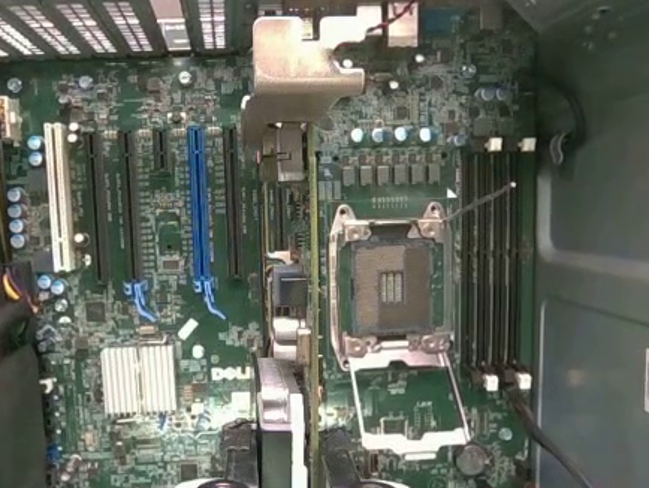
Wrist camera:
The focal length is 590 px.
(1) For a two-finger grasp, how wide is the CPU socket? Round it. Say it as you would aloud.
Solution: Eight centimetres.
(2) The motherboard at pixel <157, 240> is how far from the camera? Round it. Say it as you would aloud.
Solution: Thirty-five centimetres.
